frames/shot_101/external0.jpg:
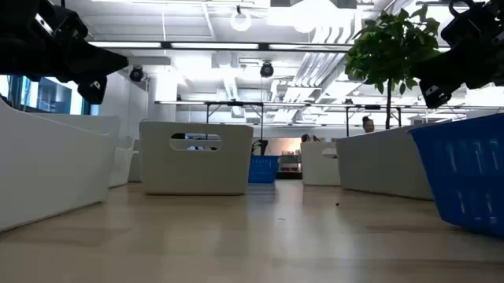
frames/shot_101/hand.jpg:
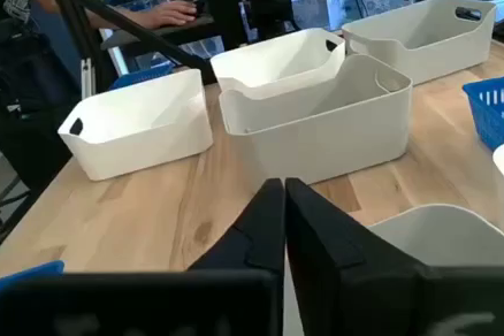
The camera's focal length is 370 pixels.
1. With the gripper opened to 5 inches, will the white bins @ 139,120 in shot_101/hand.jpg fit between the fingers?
No.
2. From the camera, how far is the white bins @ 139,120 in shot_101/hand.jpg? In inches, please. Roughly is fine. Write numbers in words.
Twenty-three inches.
